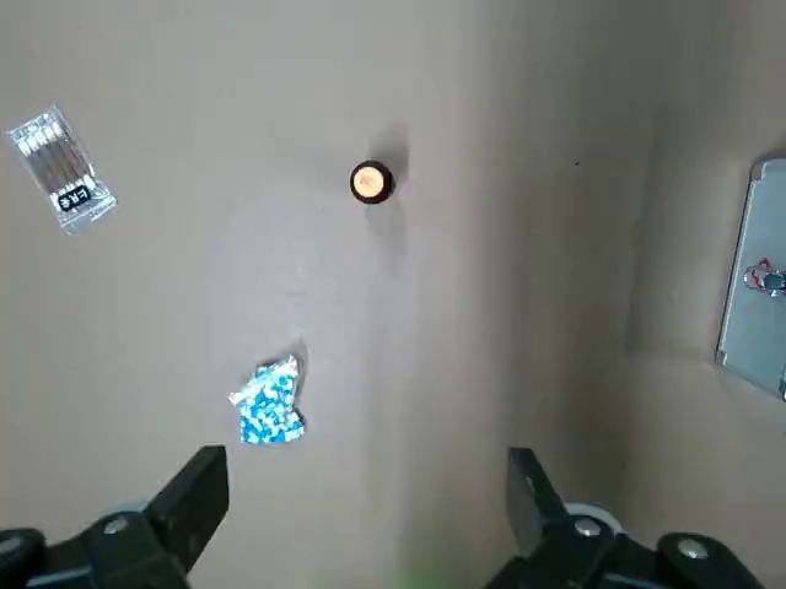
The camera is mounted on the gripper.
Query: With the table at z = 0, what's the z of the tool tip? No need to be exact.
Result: The drop is 439 mm.
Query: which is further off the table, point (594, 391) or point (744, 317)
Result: It's point (744, 317).
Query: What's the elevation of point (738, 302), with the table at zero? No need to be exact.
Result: It's 29 mm up.
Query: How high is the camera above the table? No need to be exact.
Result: It's 580 mm up.
